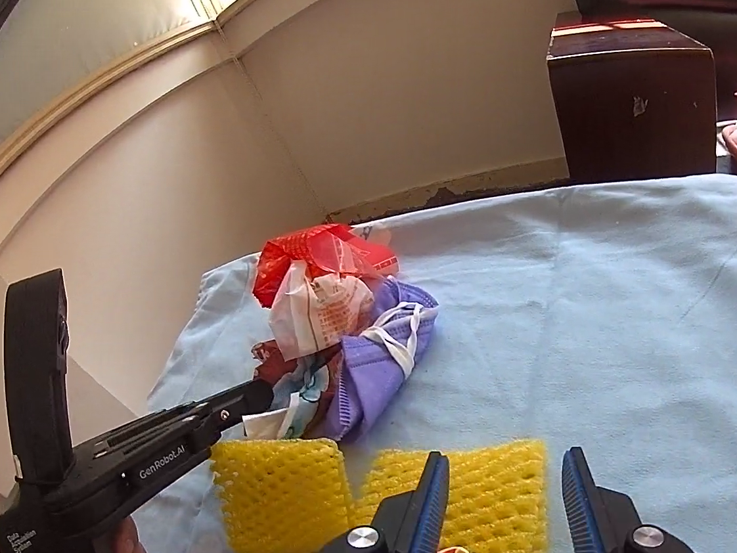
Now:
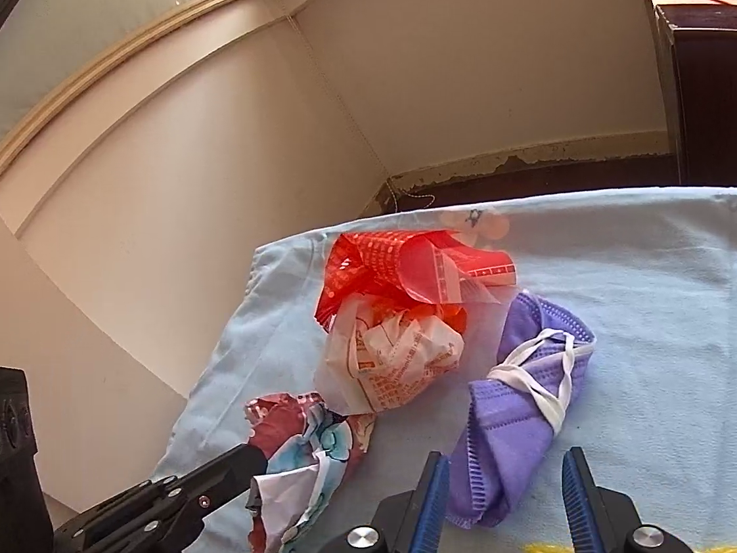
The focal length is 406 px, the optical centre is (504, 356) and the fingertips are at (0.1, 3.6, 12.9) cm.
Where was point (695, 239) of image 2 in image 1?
[530, 227]
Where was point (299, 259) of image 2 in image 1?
[237, 279]
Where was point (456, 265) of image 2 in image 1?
[352, 252]
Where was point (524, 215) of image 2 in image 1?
[402, 226]
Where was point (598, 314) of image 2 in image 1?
[449, 292]
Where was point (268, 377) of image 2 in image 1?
[212, 372]
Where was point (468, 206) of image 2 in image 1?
[362, 224]
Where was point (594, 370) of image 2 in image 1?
[441, 330]
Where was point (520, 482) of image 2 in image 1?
[374, 404]
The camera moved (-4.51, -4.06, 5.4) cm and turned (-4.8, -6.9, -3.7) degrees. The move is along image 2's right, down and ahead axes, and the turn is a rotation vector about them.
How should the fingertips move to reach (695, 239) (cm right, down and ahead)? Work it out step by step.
Match in image 1: (530, 227)
Lens distortion: too large to triangulate
Estimated depth ≈ 18.3 cm
Right of the camera ≈ 9.7 cm
Down from the camera ≈ -6.0 cm
Offset = (right, down, depth) - fingertips = (9.7, -6.0, 18.3) - (0.1, 3.6, 12.9) = (9.6, -9.6, 5.4) cm
Between the fingers? no
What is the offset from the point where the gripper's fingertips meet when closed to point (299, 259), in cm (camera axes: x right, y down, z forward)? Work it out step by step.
Match in image 1: (237, 279)
Lens distortion: too large to triangulate
Estimated depth ≈ 29.8 cm
Right of the camera ≈ -17.0 cm
Down from the camera ≈ -8.0 cm
Offset = (right, down, depth) - fingertips = (-17.0, -8.0, 29.8) - (0.1, 3.6, 12.9) = (-17.1, -11.6, 16.9) cm
Between the fingers? no
